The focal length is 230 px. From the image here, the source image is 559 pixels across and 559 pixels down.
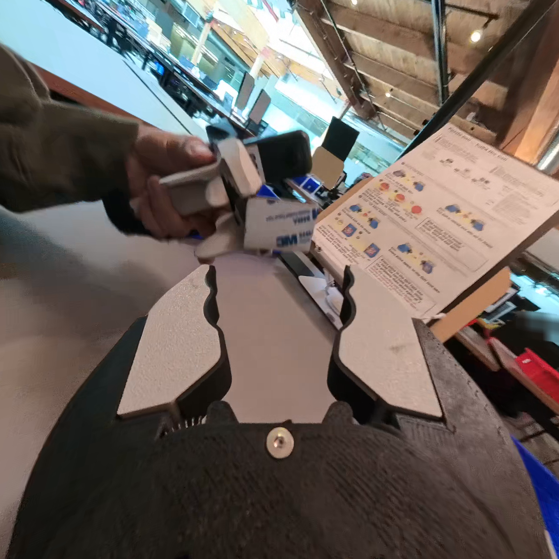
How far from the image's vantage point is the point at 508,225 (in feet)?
1.412

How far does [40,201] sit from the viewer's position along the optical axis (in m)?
0.199

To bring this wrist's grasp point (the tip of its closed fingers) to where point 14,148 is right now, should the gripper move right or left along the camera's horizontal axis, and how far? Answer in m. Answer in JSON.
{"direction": "left", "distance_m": 0.194}

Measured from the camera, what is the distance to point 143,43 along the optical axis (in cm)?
379.5

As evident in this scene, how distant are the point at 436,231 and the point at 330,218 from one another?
0.205m

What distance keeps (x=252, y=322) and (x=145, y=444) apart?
30.3 centimetres

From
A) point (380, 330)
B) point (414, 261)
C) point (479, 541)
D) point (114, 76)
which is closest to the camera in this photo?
point (479, 541)

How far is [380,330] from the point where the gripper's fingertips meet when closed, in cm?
7.6

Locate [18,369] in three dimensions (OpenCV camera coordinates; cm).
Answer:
(-18.3, 6.3, 16.4)

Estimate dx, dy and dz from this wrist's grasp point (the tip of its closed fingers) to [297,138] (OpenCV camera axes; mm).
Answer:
(18, -134, 91)

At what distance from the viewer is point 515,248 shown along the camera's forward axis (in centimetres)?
41.4

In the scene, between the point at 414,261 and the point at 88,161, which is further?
the point at 414,261

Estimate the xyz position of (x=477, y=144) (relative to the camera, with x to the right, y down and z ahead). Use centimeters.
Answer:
(43.5, -29.6, 51.5)

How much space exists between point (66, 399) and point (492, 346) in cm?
233.8

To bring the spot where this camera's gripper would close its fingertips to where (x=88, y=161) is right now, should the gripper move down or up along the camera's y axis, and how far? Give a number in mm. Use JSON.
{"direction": "up", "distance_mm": 89}

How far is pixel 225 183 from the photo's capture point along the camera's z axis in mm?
197

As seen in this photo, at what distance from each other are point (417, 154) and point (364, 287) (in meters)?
0.575

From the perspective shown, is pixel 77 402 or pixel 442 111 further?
pixel 442 111

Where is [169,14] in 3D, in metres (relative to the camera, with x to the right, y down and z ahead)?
(-2.017, -4.853, 4.293)

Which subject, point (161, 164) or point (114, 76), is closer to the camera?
point (161, 164)

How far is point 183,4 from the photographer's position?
14.167 ft

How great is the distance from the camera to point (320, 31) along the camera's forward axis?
494.4 cm

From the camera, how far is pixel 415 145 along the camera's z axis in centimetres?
77.6

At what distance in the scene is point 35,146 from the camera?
17.9 centimetres

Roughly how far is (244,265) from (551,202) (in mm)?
589

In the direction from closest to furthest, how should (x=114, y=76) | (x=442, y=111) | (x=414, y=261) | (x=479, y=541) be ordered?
(x=479, y=541), (x=414, y=261), (x=442, y=111), (x=114, y=76)

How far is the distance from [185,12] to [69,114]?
21.697ft
